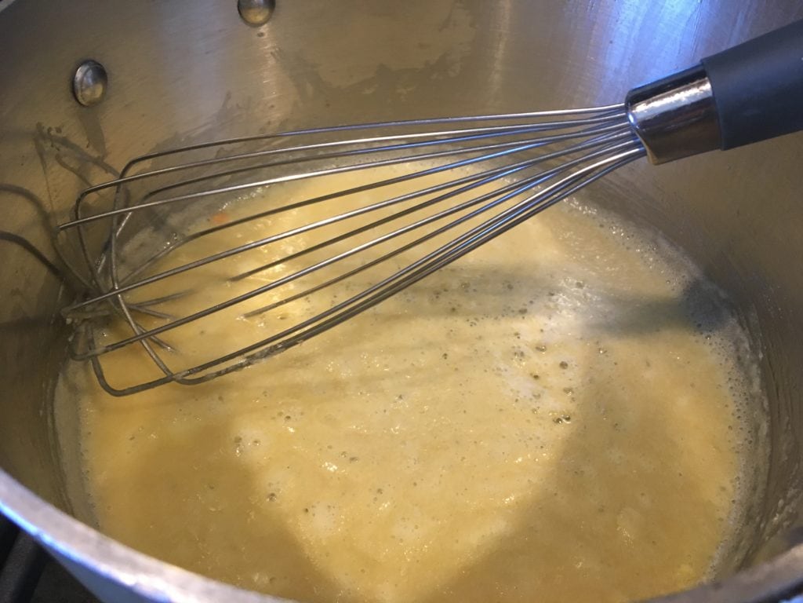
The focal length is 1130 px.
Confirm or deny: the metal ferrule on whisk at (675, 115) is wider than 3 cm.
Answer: No.
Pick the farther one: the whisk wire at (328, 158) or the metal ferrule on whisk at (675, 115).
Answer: The whisk wire is more distant.
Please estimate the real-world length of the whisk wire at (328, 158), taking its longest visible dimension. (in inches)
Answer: It's 6.6 in long.
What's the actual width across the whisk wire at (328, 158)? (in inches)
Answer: I'd say 2.1 in.
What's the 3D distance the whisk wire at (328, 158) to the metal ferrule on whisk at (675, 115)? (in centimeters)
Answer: ~10.6 cm
